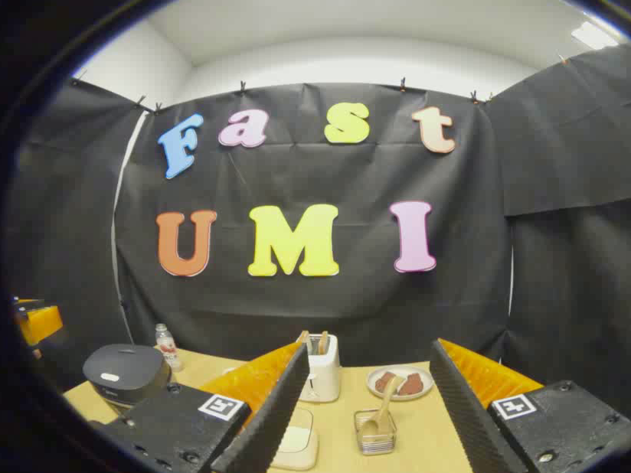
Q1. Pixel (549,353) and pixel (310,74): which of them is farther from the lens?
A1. I'd go with pixel (310,74).

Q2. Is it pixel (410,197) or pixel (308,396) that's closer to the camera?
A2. The closer one is pixel (308,396).

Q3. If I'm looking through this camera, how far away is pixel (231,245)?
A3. Roughly 96.6 centimeters.

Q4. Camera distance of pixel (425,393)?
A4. 48.5 centimeters, roughly.

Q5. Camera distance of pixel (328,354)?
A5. Somewhere near 57.5 centimeters.

